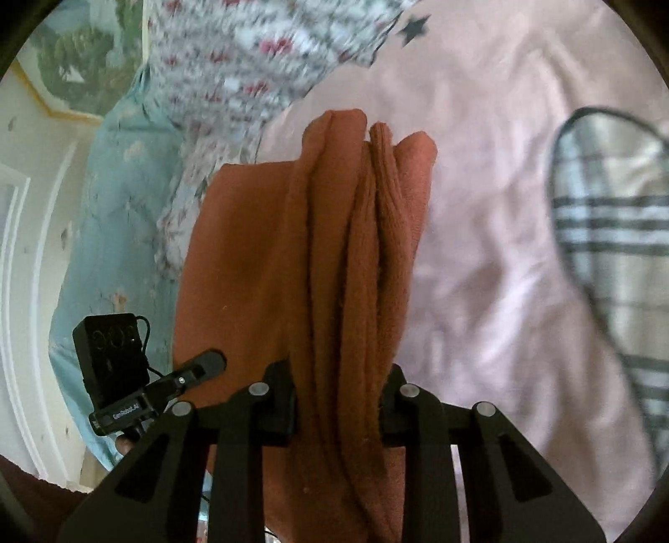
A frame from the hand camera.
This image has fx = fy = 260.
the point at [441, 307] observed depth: 0.152 meters
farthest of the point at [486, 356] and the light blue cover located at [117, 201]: The light blue cover located at [117, 201]
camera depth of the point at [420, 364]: 0.153 meters
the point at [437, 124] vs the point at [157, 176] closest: The point at [437, 124]
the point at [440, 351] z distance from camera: 0.145 meters
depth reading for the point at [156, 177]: 0.536 meters
